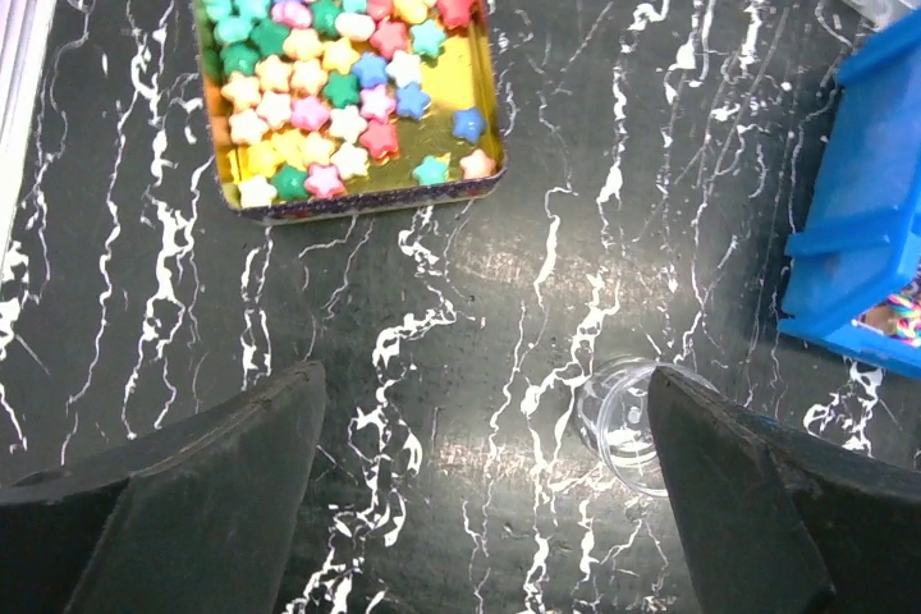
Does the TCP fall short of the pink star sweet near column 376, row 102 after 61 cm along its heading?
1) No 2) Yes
1) No
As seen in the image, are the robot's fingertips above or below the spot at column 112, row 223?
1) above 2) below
2) below
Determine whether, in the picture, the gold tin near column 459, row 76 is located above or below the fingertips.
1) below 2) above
2) above
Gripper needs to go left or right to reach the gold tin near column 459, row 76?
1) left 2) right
1) left
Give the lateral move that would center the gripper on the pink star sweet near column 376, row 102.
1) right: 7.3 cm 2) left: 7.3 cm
2) left: 7.3 cm
